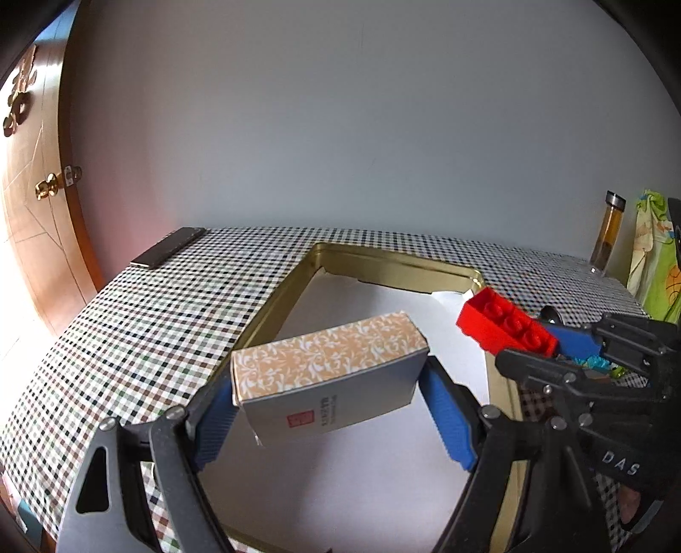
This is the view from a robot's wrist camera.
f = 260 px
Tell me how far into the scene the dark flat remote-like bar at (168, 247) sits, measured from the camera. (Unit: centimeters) Approx. 39.9 centimetres
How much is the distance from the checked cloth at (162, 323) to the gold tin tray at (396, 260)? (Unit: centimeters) Approx. 28.0 centimetres
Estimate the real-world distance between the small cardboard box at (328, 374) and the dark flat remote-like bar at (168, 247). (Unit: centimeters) Approx. 44.4 centimetres
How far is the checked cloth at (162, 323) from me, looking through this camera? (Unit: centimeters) Approx. 24.7 centimetres
